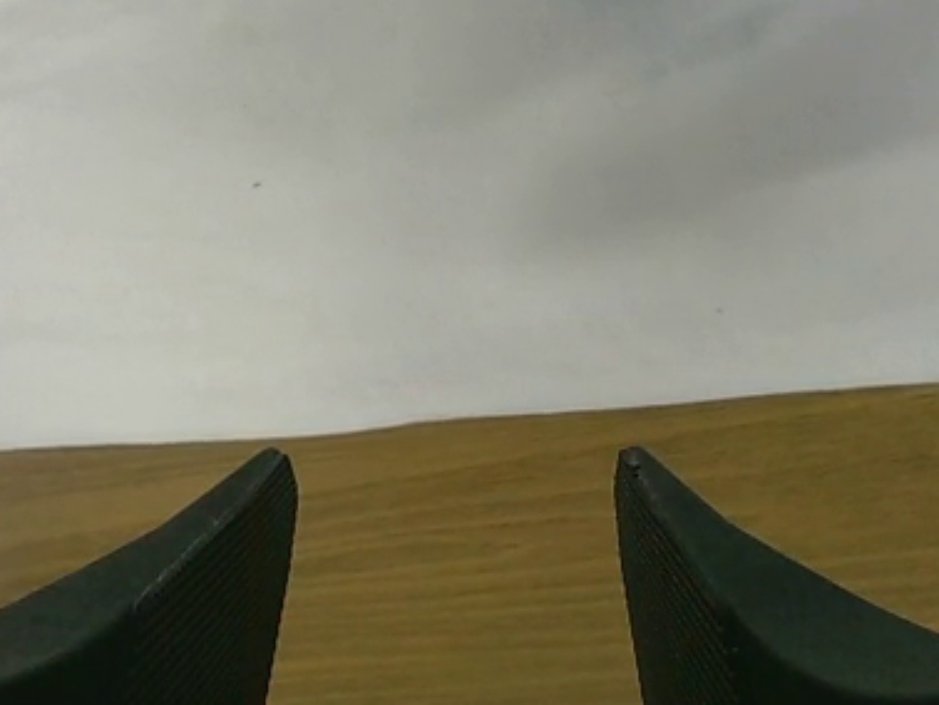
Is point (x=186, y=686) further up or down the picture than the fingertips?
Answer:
down
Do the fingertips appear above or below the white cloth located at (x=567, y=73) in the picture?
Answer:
below
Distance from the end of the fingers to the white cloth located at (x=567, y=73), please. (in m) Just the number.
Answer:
0.073
